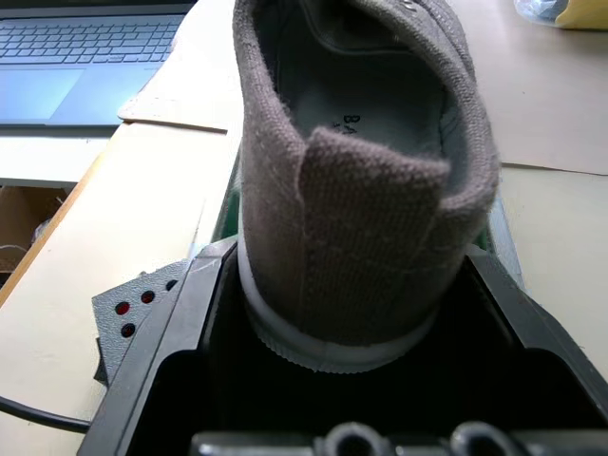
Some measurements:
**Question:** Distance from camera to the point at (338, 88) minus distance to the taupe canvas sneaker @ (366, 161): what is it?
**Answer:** The additional distance from the camera to the point at (338, 88), beyond the taupe canvas sneaker @ (366, 161), is 1.6 inches.

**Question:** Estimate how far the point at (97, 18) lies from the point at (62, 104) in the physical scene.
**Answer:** The point at (62, 104) and the point at (97, 18) sit about 7.7 inches from each other.

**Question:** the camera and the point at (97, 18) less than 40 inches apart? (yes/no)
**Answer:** Yes

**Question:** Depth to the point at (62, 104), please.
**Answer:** Looking through the camera, the point at (62, 104) is about 15.0 inches away.

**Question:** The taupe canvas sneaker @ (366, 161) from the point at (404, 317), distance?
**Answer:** The Euclidean distance from the taupe canvas sneaker @ (366, 161) to the point at (404, 317) measures 1.2 inches.

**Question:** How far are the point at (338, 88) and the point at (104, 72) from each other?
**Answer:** The distance from the point at (338, 88) to the point at (104, 72) is 16.7 inches.

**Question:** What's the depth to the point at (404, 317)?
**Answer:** The point at (404, 317) lies at roughly 2.6 inches from the camera.

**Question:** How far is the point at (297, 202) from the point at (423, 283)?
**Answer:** distance from the point at (297, 202) to the point at (423, 283) is roughly 1.0 inches

